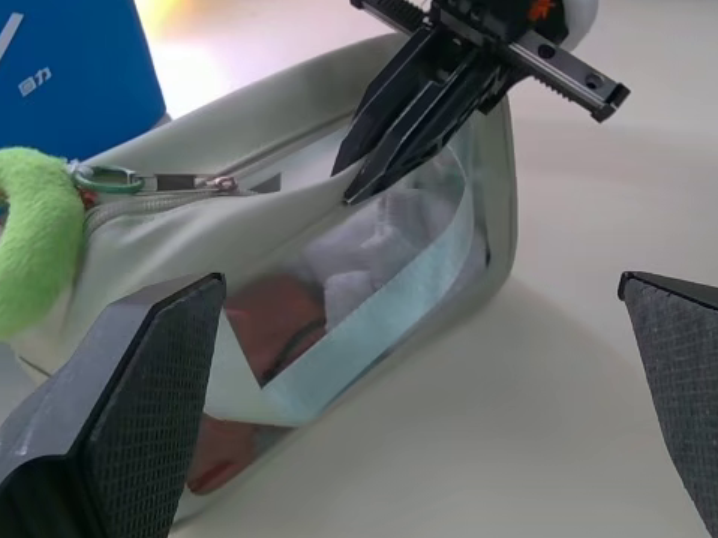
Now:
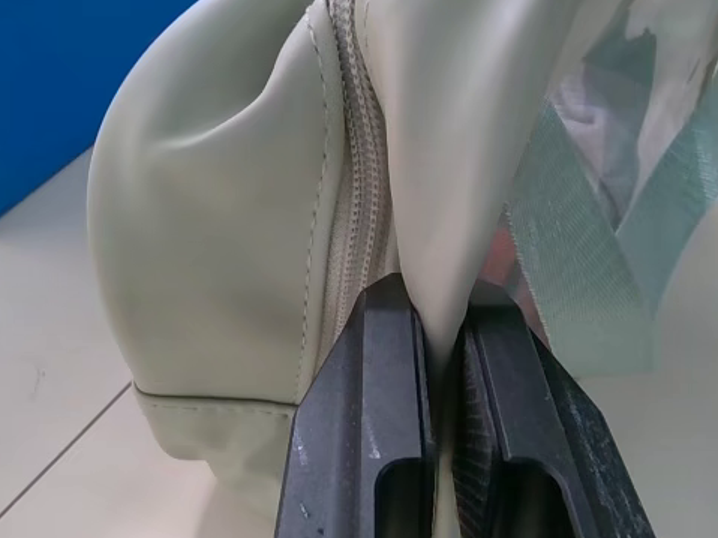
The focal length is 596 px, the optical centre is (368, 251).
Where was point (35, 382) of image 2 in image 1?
out of view
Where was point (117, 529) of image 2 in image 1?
out of view
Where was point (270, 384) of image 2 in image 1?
hidden
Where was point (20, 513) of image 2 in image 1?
out of view
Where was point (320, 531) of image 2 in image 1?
on the gripper
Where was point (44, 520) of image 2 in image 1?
out of view
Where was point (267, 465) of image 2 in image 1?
out of view
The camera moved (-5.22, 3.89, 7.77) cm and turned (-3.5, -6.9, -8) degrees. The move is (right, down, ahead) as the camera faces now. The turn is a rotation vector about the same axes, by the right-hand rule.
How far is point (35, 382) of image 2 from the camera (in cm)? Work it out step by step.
In image 1: out of view, so can't triangulate
Estimated depth ~ 22.3 cm
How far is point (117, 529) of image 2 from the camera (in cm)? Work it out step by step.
In image 1: out of view, so can't triangulate
Estimated depth ~ 18.6 cm
